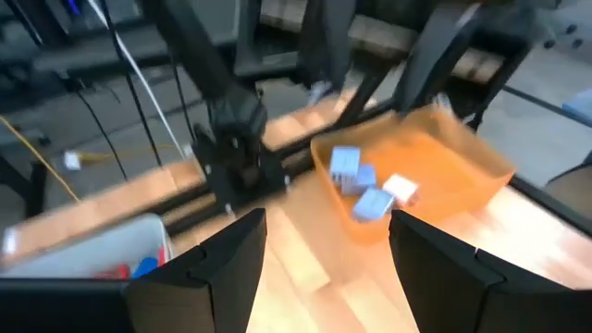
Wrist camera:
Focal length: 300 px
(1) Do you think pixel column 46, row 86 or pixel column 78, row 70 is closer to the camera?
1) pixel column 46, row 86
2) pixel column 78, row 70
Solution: 2
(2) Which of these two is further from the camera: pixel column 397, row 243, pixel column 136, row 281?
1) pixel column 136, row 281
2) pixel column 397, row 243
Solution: 2
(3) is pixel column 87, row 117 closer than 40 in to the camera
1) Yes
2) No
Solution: 2
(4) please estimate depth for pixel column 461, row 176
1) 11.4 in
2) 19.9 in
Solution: 2
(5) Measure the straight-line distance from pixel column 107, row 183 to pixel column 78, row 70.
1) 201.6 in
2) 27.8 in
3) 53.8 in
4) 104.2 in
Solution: 3
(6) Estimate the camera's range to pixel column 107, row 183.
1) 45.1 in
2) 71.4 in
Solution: 2
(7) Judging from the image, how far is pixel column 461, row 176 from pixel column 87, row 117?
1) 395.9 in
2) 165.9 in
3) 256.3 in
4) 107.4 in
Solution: 4
